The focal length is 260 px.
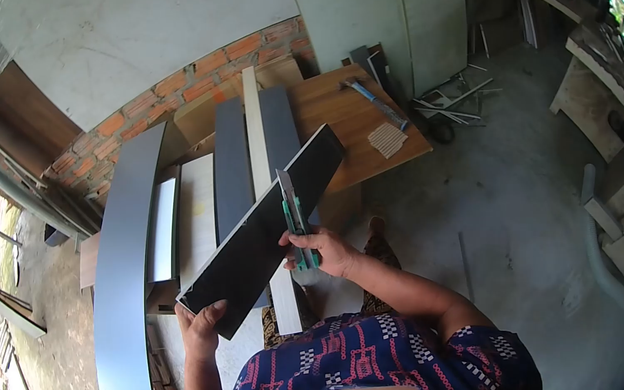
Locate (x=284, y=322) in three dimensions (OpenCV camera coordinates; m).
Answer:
(-0.054, 0.276, 0.505)

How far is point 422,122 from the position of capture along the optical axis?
1.457m

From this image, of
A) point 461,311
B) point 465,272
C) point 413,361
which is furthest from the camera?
point 465,272

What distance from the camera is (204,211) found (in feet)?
2.168

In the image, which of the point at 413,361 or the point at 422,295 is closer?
the point at 413,361

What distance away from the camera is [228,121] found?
32.18 inches

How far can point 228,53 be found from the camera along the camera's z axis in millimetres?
994

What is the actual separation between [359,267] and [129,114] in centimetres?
118.8

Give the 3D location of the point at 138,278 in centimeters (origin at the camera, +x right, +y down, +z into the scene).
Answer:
(-41.5, 21.4, 49.3)

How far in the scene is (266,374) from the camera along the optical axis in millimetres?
247

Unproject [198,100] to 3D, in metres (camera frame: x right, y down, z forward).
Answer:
(-0.544, -0.451, 1.089)

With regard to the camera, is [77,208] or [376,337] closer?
[376,337]

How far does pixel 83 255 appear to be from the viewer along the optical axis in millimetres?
758

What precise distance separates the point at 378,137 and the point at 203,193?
0.523m

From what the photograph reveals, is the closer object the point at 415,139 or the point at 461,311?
the point at 461,311

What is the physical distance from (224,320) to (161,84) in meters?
1.075

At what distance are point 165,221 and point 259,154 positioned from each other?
1.064ft

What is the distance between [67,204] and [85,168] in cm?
30.5

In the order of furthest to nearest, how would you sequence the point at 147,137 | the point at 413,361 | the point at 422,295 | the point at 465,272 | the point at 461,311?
1. the point at 465,272
2. the point at 147,137
3. the point at 422,295
4. the point at 461,311
5. the point at 413,361

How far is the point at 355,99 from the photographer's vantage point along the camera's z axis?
0.779 metres

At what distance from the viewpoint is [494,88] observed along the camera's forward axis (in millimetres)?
1643

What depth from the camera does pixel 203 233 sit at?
2.061ft

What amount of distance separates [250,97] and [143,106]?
0.585m
